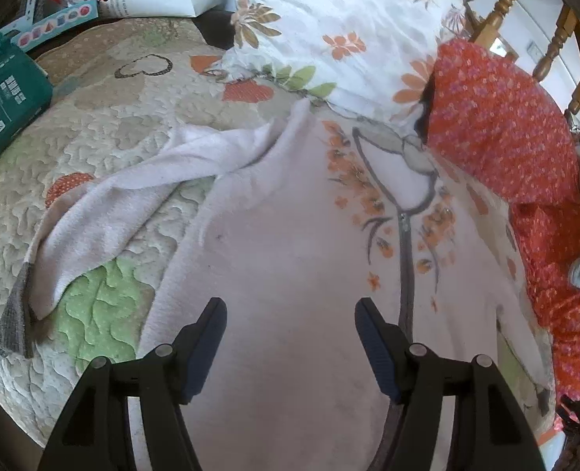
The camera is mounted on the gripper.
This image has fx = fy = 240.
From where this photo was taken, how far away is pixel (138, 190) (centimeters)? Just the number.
19.2
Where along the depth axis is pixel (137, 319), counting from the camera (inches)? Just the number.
5.4
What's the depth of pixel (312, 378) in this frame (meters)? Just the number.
0.161
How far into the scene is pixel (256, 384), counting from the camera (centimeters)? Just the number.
14.5
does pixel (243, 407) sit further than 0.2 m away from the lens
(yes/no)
no
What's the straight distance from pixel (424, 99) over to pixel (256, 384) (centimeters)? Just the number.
61.4
